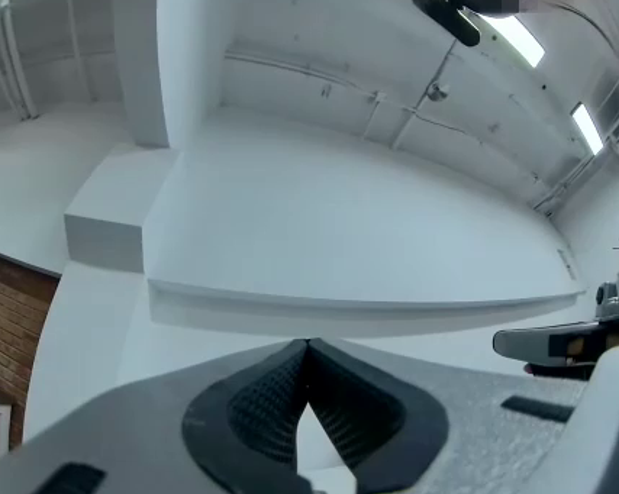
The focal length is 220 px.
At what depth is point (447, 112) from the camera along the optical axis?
6.229 ft

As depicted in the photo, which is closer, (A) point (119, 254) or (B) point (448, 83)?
(A) point (119, 254)

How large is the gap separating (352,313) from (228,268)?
0.692m

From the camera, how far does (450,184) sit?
205.7 cm

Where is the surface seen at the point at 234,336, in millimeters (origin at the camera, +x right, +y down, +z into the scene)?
(-338, 412, 931)

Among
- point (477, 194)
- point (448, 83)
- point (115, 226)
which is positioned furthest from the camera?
point (477, 194)

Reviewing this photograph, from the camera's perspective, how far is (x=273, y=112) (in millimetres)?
1760

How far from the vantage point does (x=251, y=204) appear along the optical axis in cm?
115.1

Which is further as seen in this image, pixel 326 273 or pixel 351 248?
pixel 351 248

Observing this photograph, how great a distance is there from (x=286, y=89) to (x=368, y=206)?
1.228 metres

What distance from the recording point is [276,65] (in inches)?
55.44

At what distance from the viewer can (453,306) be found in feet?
4.284

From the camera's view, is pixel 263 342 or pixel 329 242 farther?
pixel 329 242

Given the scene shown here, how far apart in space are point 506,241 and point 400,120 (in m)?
1.665

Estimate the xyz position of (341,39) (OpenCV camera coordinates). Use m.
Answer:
(0.285, -1.741, 1.391)

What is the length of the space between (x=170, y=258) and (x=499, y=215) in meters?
3.169

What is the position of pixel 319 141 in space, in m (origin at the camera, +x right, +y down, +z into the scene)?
(0.090, -0.894, 1.725)

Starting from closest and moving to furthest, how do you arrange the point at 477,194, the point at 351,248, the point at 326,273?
the point at 326,273
the point at 351,248
the point at 477,194

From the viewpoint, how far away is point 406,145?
2074 millimetres

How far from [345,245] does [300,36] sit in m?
1.772

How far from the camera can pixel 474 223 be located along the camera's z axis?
179.9 centimetres

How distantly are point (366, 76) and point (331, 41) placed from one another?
44.7 centimetres

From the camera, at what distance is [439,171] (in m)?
2.155
